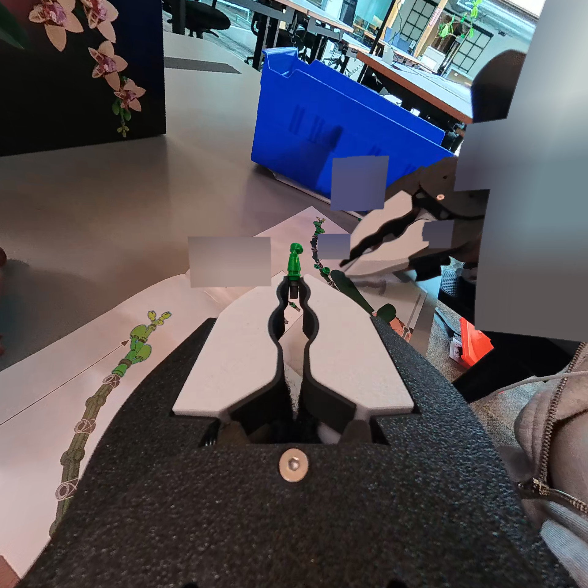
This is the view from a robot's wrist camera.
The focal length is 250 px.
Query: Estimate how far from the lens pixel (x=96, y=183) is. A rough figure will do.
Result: Its depth is about 21 cm.
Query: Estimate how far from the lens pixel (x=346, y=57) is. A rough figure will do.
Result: Its depth is about 360 cm.
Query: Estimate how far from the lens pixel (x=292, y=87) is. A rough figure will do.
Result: Its depth is about 24 cm.
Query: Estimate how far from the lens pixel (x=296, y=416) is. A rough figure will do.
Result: Its depth is about 15 cm.
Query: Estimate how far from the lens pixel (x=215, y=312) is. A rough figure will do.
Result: Its depth is about 18 cm.
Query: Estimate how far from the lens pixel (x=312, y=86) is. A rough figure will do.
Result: Its depth is about 24 cm.
